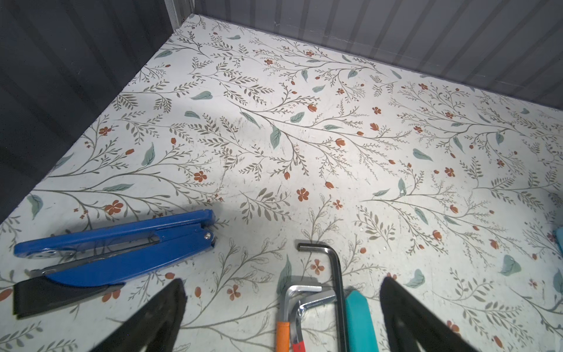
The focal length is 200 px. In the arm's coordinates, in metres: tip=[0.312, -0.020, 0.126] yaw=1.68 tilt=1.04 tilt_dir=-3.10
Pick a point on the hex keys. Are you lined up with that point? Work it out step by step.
Hex keys: at (320, 299)
Where the gripper would land if lowered straight down: (266, 301)
Offset right in the image ≈ 0.050 m
Offset up in the image ≈ 0.001 m
Image right, in the arm's axes = (cos(yaw), sin(yaw)) = (cos(1.68), sin(1.68)) = (-0.109, 0.994)
Image up, in the arm's axes = (-sin(yaw), cos(yaw)) = (-0.994, -0.109)
Move = offset right × image right + offset up × image up = 0.050 × (-0.109, 0.994) + 0.001 × (-0.994, -0.109) = (-0.006, 0.050) m
Target = tip + move = (0.312, -0.020) + (-0.006, 0.050) = (0.306, 0.030) m
Distance to move = √((-0.006)² + 0.050²) = 0.050 m
Lined up (within 0.02 m)? 0.050 ≥ 0.02, so no
